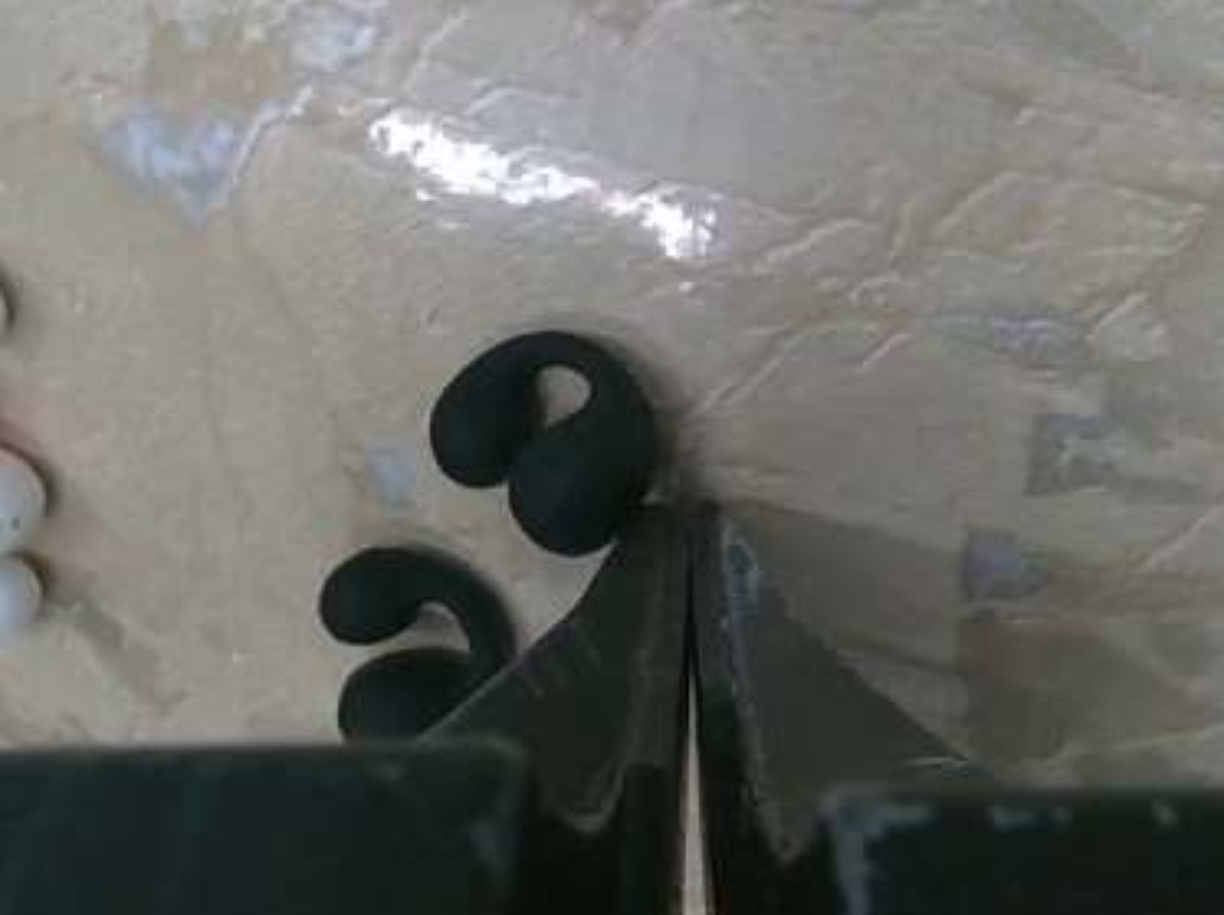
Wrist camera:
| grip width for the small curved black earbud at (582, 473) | 2.5 cm |
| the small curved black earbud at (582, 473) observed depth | 14.6 cm |
